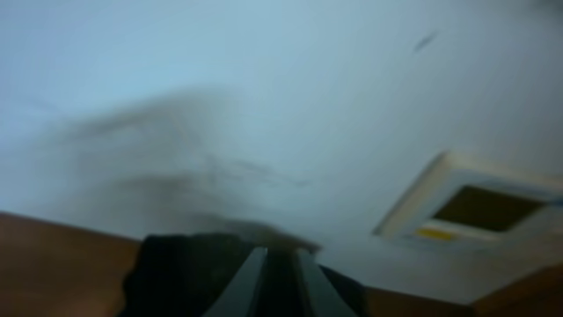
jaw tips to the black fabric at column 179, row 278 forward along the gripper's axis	4.2 inches
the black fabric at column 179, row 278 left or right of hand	Left
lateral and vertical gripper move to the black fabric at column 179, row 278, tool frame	3.4 inches to the left and 4.9 inches down
